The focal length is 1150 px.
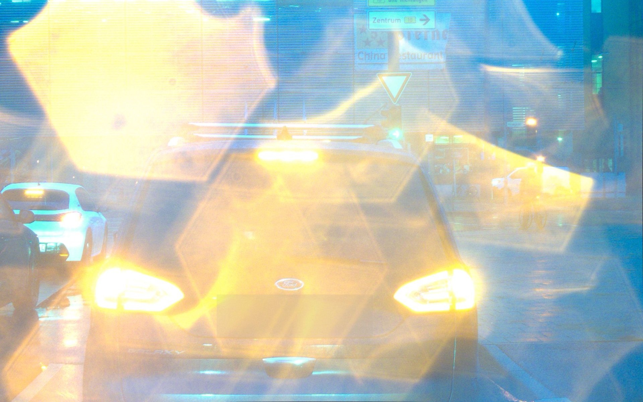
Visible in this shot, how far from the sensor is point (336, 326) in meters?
4.73

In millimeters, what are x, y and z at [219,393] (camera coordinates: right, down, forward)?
(-403, 790, 4642)

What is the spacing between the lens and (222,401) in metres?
4.67

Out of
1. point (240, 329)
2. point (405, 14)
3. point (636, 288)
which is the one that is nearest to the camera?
point (240, 329)

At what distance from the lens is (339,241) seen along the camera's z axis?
15.6 feet

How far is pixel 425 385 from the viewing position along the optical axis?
4.78 meters

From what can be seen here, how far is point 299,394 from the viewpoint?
15.3 feet

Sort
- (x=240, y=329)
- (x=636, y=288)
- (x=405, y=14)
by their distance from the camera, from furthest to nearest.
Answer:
(x=405, y=14)
(x=636, y=288)
(x=240, y=329)

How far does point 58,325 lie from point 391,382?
13.7 metres

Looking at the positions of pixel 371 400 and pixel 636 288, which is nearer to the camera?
pixel 371 400

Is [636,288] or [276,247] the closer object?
[276,247]

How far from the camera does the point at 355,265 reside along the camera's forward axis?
4.72m

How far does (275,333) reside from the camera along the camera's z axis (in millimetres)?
4685

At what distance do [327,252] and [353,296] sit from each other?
210mm

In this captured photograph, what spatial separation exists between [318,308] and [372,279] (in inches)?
9.9

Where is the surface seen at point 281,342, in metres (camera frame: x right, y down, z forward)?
(-0.15, 0.58, 4.63)

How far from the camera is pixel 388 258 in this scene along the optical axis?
4.71 m

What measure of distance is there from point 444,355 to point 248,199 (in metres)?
1.03

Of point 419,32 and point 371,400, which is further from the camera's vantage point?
point 419,32

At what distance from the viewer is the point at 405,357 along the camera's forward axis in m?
4.72

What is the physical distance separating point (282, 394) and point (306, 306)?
1.20 feet

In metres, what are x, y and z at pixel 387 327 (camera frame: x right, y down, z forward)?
(0.28, 0.53, 4.69)

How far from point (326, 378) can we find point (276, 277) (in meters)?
0.45
